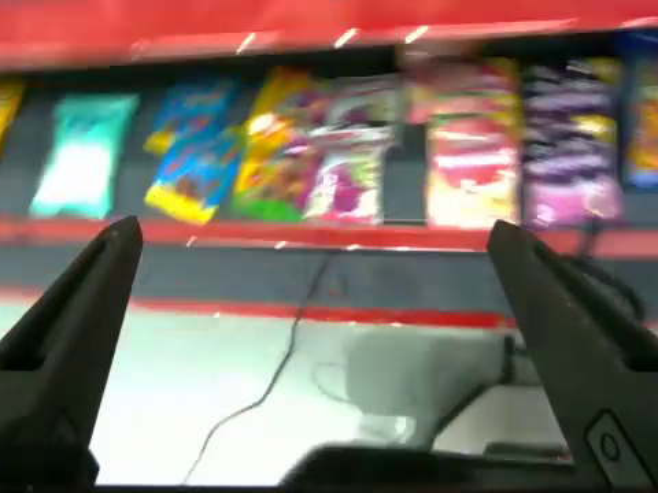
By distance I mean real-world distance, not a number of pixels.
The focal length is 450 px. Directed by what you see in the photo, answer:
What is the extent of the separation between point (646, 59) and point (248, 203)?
1.893 feet

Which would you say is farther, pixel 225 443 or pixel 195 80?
pixel 225 443

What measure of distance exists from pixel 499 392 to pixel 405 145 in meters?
0.478

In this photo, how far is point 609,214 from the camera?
2.055 feet

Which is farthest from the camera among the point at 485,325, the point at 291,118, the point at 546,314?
the point at 485,325

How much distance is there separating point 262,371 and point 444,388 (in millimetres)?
424

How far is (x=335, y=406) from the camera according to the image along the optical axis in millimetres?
1062

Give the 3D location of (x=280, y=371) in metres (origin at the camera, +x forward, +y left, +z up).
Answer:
(1.076, 0.118, -0.302)

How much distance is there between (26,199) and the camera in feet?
2.254

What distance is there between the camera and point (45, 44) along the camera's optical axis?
30.1 centimetres

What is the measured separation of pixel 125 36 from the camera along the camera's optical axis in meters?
0.293

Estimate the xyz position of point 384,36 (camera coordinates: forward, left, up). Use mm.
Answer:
(282, -33, 128)

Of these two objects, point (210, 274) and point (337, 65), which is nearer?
point (337, 65)

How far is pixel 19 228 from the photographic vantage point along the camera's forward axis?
68.5 cm

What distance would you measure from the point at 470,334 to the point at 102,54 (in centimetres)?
97.5

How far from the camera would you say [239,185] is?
66.3 centimetres

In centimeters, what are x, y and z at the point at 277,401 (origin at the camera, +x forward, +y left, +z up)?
(106.3, 12.3, -37.1)

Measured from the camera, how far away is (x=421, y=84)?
0.706 m

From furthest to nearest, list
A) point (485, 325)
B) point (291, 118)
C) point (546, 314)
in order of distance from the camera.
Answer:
1. point (485, 325)
2. point (291, 118)
3. point (546, 314)

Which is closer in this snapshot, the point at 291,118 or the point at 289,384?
the point at 291,118

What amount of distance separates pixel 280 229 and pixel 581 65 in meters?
0.491

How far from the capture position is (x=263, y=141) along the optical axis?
2.252 feet

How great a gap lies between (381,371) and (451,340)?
176 millimetres
